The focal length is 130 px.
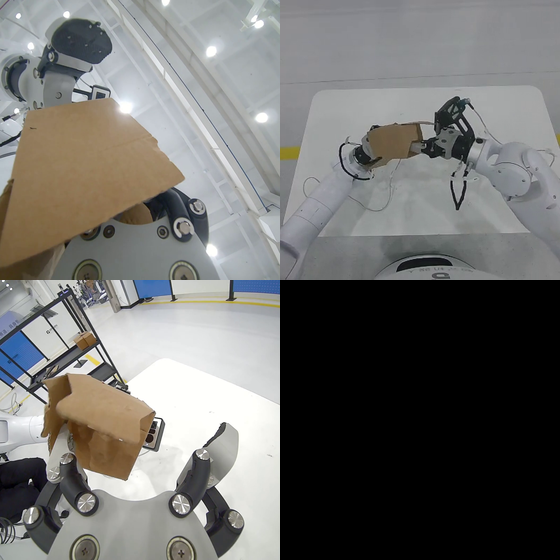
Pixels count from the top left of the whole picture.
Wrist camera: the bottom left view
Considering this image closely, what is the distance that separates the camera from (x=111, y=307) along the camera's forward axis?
161.00 inches

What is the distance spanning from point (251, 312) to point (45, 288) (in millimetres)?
5175

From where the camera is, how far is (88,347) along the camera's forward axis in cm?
117.7

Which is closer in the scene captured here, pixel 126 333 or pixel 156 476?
pixel 156 476

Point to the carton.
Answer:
(104, 428)

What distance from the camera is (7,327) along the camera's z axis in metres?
2.90

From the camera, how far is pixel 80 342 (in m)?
1.15

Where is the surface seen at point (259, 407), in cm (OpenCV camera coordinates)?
(34.3, -3.3, 34.9)

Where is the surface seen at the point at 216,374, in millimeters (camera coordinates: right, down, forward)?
(806, -476, 1327)

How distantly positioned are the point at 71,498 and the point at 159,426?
20.5 centimetres

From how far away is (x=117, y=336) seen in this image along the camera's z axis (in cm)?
278.5

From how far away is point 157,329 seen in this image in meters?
2.34

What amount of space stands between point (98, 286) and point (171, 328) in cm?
343.2

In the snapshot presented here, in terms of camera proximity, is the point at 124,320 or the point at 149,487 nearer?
the point at 149,487

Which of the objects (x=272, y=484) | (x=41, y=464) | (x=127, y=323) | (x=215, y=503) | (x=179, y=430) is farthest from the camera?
(x=127, y=323)

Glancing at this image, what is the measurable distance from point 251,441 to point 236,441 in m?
0.32

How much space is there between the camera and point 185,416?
422 millimetres

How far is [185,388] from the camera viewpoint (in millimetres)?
484
